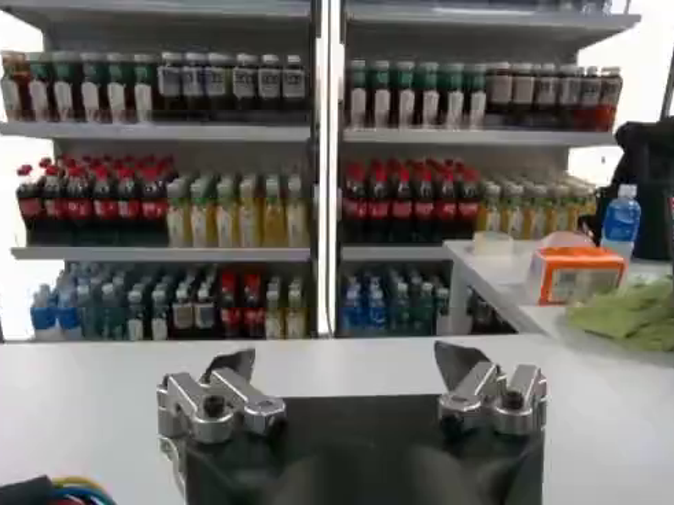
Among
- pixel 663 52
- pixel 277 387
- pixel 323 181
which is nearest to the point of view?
pixel 277 387

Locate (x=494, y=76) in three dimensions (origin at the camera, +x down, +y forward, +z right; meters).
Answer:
(-0.534, 1.380, 0.479)

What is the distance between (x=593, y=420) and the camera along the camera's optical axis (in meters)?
0.510

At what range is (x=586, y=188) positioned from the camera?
57.80 inches

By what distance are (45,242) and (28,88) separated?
1.451 ft

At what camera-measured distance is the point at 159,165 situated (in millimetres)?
1462

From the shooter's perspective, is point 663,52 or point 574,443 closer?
point 574,443

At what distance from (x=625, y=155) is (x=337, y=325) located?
0.931 meters

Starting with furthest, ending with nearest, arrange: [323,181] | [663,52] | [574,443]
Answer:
[663,52] > [323,181] > [574,443]

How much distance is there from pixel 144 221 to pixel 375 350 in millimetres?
998

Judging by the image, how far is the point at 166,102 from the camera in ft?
4.390

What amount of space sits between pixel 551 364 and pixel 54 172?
1.435m

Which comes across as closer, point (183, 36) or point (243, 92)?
point (243, 92)

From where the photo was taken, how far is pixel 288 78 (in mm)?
1339

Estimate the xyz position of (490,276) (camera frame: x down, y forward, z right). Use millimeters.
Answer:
(53, 1001, 340)

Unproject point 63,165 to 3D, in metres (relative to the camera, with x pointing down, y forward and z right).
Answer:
(-0.276, 1.438, -0.868)

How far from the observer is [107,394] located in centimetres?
53.4

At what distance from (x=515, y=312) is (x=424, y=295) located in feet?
2.101

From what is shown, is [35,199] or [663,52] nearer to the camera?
[35,199]

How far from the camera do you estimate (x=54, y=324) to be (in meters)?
1.426

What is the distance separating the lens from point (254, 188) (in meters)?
1.403

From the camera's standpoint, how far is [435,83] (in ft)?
4.475

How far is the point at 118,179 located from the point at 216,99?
1.242 feet
